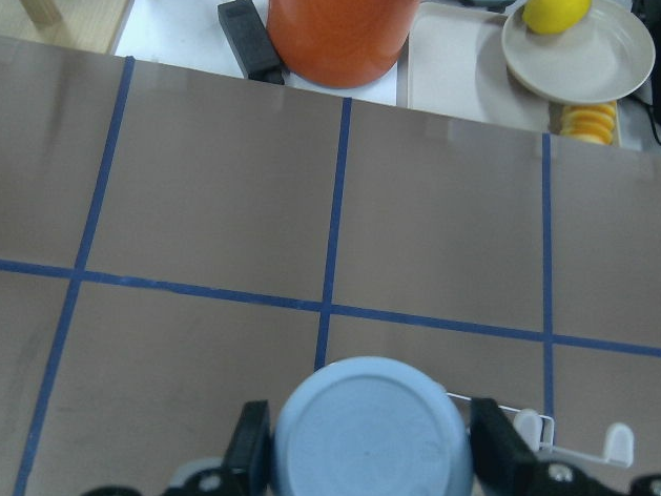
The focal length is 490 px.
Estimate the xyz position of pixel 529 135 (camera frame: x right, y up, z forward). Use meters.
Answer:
(0.233, 0.132, 0.571)

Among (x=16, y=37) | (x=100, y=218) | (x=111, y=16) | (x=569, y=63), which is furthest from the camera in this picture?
(x=569, y=63)

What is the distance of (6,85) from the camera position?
499 mm

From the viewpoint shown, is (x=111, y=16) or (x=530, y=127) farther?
(x=530, y=127)

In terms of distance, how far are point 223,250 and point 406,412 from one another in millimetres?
372

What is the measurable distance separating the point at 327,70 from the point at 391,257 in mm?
250

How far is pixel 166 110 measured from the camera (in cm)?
51.6

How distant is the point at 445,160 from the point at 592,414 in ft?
1.002

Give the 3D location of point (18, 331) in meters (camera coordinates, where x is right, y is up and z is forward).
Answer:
(-0.281, -0.075, 0.440)

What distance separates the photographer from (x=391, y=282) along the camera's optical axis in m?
0.502

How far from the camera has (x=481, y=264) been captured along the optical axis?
52.1 cm

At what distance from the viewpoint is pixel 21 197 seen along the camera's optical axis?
1.548 ft

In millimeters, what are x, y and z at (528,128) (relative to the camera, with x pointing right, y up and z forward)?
(268, 162, 663)

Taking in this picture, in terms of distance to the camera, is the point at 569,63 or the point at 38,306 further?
the point at 569,63

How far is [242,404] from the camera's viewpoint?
1.478ft

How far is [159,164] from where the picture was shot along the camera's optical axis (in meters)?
0.500

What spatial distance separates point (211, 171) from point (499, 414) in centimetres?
42.3

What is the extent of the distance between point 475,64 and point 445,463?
64.9 cm

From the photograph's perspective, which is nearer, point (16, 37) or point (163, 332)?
point (163, 332)

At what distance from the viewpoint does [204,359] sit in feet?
1.496

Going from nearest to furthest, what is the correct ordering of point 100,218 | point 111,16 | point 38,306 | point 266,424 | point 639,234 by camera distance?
point 266,424
point 38,306
point 100,218
point 639,234
point 111,16

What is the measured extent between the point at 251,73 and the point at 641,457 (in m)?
0.604

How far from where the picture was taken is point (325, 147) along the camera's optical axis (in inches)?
20.90
